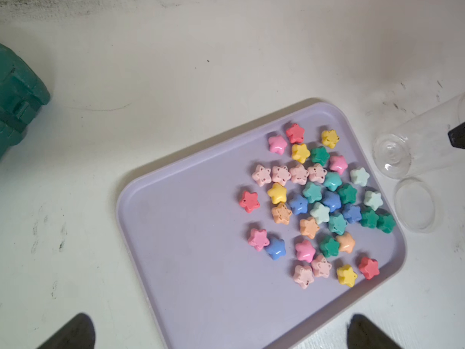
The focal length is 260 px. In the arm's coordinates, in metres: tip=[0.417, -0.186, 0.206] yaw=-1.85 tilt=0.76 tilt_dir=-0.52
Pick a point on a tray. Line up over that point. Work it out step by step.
Tray: pixel (192, 272)
Going straight down, the gripper lands at: (183, 282)
Error right in the picture ≈ 0.009 m
Error up in the picture ≈ 0.009 m
Picture right, in the arm's axes = (cos(yaw), sin(yaw)) = (cos(-1.85), sin(-1.85)) = (-0.276, -0.961)
Picture up, in the arm's axes = (-sin(yaw), cos(yaw)) = (0.961, -0.276)
Move = error right · picture right + error up · picture up = 0.009 · (-0.276, -0.961) + 0.009 · (0.961, -0.276) = (0.006, -0.011) m
Goal = tip + move = (0.417, -0.186) + (0.006, -0.011) = (0.423, -0.197) m
Length of the move = √(0.006² + (-0.011)²) = 0.013 m
Lined up before moving (within 0.02 m)? 0.013 < 0.02, so yes
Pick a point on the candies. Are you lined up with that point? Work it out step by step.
Candies: pixel (319, 213)
Going straight down, the gripper lands at: (183, 282)
Error right in the picture ≈ 0.157 m
Error up in the picture ≈ 0.071 m
Picture right, in the arm's axes = (cos(yaw), sin(yaw)) = (cos(-1.85), sin(-1.85)) = (-0.276, -0.961)
Picture up, in the arm's axes = (-sin(yaw), cos(yaw)) = (0.961, -0.276)
Move = error right · picture right + error up · picture up = 0.157 · (-0.276, -0.961) + 0.071 · (0.961, -0.276) = (0.025, -0.170) m
Goal = tip + move = (0.417, -0.186) + (0.025, -0.170) = (0.442, -0.356) m
Length of the move = √(0.025² + (-0.170)²) = 0.172 m
Lined up (within 0.02 m)? 0.172 ≥ 0.02, so no
